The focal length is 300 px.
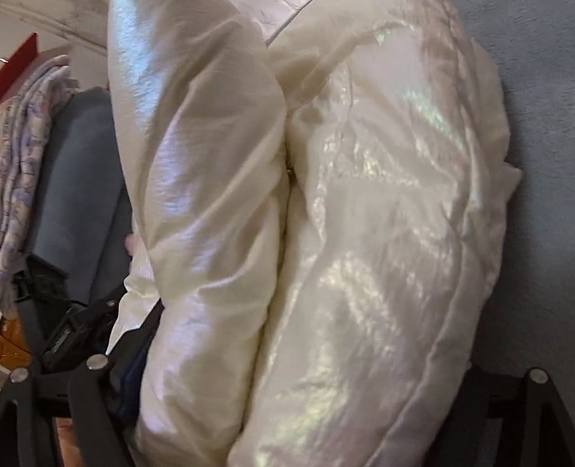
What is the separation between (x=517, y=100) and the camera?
11.5 cm

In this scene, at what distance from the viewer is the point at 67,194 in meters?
0.567

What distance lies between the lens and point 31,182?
0.507 m

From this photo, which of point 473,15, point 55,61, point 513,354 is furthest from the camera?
point 55,61

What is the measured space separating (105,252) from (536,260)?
812 millimetres

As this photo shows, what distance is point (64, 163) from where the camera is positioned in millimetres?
562

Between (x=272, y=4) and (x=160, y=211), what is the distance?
1.059m

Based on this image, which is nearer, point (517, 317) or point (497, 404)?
point (497, 404)

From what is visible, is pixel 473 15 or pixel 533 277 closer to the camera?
pixel 533 277

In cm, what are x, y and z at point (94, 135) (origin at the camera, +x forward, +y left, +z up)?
(60.5, 47.3, 23.6)

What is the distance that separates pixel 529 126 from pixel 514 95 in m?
0.024

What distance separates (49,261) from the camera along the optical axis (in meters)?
0.537

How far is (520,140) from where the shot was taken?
0.110 metres

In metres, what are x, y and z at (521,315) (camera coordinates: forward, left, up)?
(0.090, -0.092, -0.034)

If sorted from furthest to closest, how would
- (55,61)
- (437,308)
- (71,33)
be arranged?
(71,33)
(55,61)
(437,308)

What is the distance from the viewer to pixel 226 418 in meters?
0.069

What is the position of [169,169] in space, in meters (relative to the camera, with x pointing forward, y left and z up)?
(0.074, 0.031, 0.017)

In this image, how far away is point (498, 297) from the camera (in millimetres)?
102

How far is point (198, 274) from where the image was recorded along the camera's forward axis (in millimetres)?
75

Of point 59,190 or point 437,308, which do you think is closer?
point 437,308

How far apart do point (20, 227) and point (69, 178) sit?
17.2 centimetres

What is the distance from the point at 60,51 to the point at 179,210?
5.880 ft

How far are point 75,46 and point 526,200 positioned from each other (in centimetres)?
180.7
